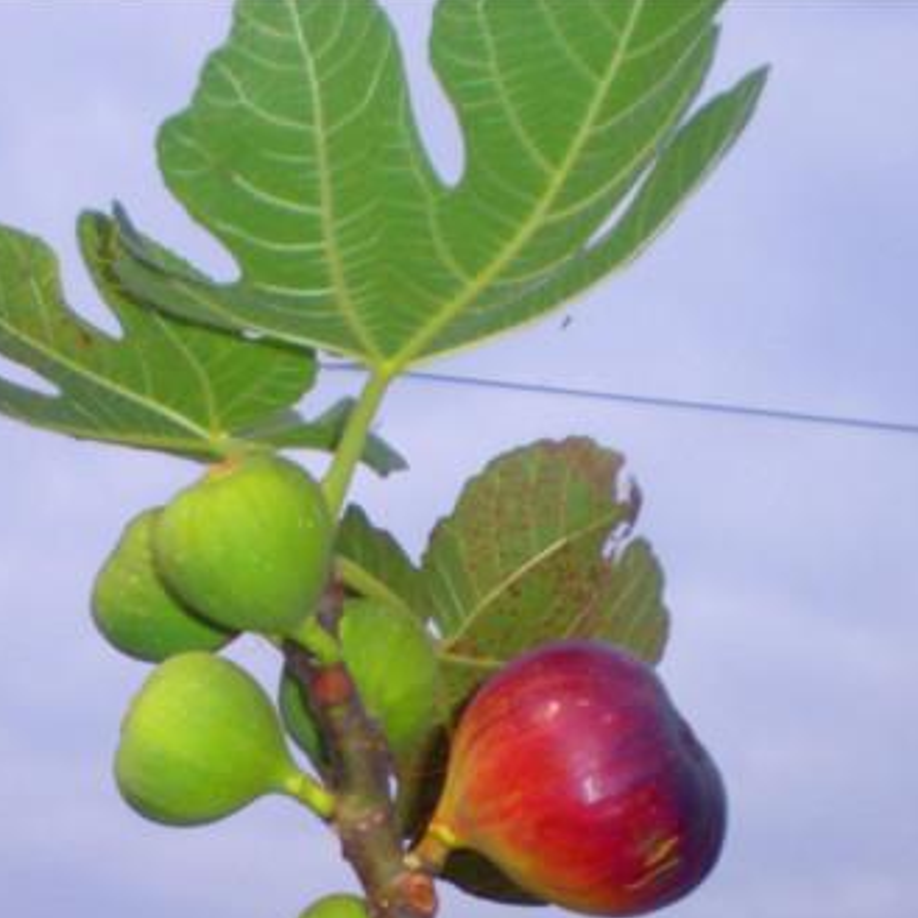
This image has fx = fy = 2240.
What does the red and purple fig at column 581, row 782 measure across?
Roughly 5cm.
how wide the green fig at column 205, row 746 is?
Roughly 3cm.
